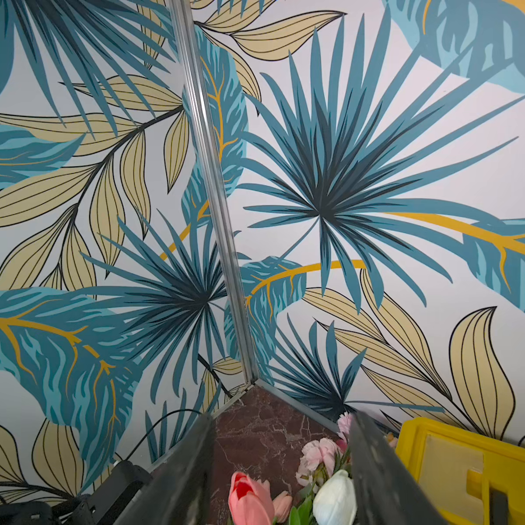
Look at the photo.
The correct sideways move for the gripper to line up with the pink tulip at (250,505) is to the left.
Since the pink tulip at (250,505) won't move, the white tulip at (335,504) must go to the left in the image to meet it.
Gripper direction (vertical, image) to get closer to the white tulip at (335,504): down.
